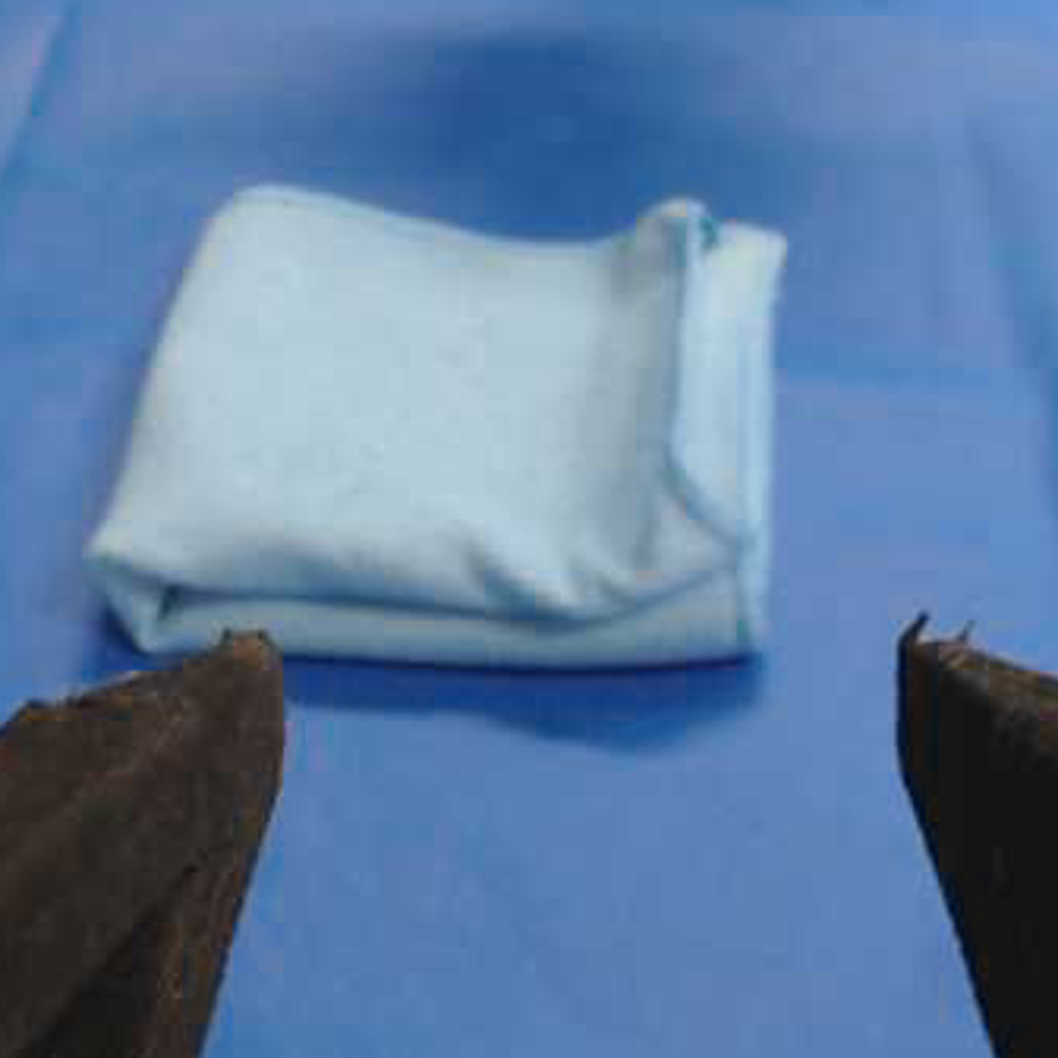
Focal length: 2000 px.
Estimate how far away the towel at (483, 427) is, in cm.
44.8
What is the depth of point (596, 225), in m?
0.54
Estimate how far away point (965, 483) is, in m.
0.47
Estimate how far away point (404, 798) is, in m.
0.40
